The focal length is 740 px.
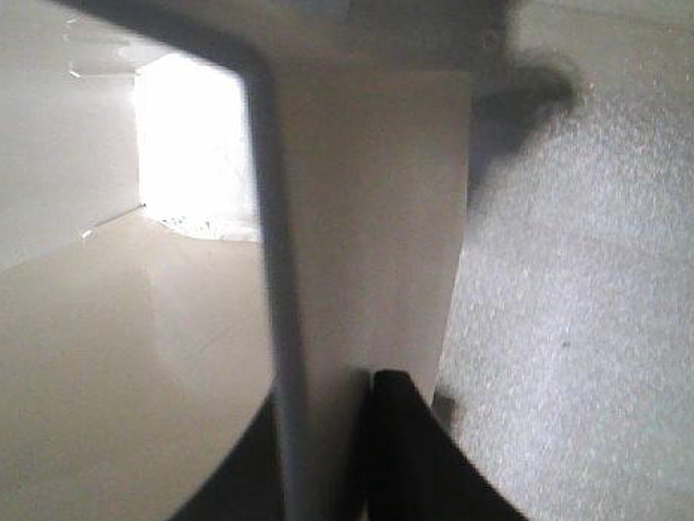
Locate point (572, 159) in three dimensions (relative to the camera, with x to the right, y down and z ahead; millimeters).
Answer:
(230, -103, 755)

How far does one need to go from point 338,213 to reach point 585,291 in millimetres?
718

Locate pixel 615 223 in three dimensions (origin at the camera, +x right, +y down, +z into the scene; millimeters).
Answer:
(270, -37, 748)

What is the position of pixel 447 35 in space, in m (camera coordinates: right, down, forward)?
(0.107, -0.239, 0.778)

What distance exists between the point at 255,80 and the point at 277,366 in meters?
0.031

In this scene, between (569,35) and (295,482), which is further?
(569,35)

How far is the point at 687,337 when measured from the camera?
2.424ft

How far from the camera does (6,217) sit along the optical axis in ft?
1.357

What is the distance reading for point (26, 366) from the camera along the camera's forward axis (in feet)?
1.129

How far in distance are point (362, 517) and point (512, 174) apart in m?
0.709

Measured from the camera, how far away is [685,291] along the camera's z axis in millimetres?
737

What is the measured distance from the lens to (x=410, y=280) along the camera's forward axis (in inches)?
6.03

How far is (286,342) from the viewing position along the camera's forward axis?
0.244 feet

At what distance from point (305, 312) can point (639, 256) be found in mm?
732

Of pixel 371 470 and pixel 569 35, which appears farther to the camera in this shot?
pixel 569 35

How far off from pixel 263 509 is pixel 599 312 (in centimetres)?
72.7

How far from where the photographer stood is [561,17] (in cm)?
75.2

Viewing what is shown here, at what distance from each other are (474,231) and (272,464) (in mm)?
708

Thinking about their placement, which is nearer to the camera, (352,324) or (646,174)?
(352,324)

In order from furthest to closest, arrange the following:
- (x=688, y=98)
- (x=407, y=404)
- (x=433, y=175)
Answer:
1. (x=688, y=98)
2. (x=433, y=175)
3. (x=407, y=404)

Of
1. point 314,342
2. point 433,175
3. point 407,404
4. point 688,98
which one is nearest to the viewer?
point 314,342

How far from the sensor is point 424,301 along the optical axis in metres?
0.204

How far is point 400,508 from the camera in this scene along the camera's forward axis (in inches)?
3.16
